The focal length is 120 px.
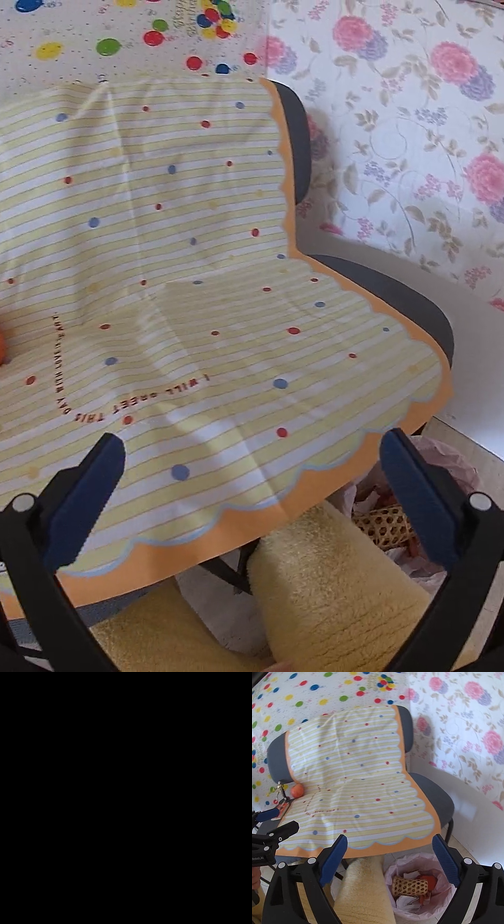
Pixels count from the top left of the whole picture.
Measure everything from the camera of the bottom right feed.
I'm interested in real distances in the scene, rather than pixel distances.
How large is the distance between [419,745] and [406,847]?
751 millimetres

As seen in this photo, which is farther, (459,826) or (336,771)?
(459,826)

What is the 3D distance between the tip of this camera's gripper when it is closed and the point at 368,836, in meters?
0.173

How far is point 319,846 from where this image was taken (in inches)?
10.85

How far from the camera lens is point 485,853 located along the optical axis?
433 millimetres

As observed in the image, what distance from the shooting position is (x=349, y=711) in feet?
1.445

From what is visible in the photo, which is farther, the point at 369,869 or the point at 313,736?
the point at 313,736

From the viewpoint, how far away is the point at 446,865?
0.069 meters

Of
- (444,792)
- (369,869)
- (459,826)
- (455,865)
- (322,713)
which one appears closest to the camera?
(455,865)

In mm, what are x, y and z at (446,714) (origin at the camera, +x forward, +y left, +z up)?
(456, -361, 469)

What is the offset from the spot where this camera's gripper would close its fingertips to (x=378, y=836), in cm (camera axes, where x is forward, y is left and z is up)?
(15.8, 1.3, -5.3)

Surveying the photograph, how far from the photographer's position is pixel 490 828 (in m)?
0.405

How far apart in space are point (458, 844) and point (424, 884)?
1.634ft

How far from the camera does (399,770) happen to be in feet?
1.878

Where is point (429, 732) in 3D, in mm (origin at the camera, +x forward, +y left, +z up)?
(635, -321, 432)

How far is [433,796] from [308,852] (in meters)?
0.423

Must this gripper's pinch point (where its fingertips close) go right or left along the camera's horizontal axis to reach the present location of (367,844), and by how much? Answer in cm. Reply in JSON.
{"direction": "left", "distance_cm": 4.2}

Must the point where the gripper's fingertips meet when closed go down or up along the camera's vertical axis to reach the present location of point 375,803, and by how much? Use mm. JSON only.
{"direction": "up", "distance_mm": 25}

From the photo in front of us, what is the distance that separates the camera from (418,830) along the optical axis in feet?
0.937

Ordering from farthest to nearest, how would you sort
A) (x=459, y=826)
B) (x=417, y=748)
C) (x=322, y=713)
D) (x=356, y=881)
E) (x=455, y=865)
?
(x=417, y=748) → (x=459, y=826) → (x=322, y=713) → (x=356, y=881) → (x=455, y=865)

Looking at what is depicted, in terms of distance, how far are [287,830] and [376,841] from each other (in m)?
0.207

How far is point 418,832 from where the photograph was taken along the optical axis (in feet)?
0.930

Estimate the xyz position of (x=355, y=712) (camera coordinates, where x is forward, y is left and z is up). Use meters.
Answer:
(0.444, 0.113, 0.397)

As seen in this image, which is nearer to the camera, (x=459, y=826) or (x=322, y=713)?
(x=322, y=713)

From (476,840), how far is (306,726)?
111.7 cm

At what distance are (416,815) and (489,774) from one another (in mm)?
434

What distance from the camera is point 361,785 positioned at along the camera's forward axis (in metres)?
0.508
